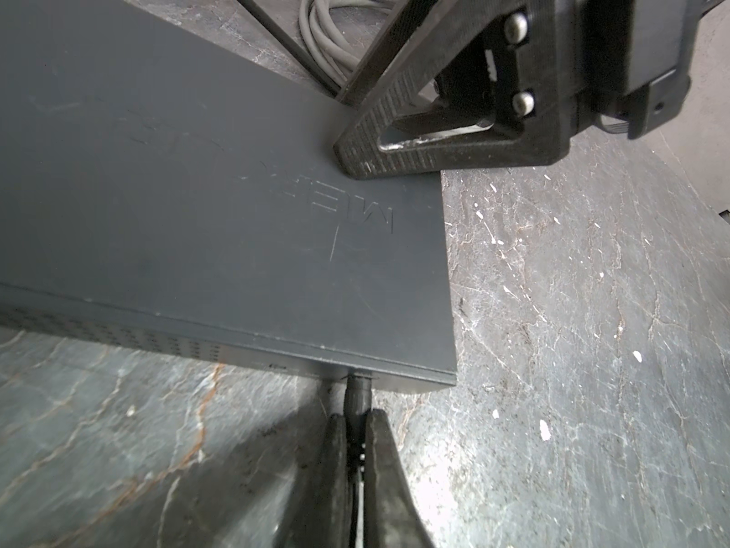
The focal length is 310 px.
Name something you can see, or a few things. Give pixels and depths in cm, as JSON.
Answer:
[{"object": "flat black switch", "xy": [185, 190], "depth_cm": 9.1}, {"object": "black plug", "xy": [357, 386], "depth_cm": 9.6}, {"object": "dark stone bench", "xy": [582, 332], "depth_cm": 18.9}]

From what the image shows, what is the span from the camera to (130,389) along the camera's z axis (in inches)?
3.29

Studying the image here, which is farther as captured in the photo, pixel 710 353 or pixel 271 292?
pixel 710 353

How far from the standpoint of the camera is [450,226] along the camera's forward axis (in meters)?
0.178

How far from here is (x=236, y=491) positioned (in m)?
0.085

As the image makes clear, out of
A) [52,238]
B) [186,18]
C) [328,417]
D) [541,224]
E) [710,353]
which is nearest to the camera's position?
[52,238]

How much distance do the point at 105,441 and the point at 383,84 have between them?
12.5cm

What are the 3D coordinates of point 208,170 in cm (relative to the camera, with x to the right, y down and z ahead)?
(-5.1, -3.2, 9.7)

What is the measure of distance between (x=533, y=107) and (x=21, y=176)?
0.149m

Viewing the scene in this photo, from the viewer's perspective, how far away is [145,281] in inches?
2.95

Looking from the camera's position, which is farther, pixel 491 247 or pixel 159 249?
pixel 491 247

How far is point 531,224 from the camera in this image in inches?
8.63

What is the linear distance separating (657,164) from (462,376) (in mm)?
544

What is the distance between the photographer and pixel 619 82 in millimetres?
88

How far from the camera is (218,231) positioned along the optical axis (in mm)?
90

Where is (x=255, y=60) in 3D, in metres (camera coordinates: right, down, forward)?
(-0.062, -0.113, 0.167)

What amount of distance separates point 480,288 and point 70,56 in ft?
0.613

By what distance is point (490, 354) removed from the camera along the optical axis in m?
0.148
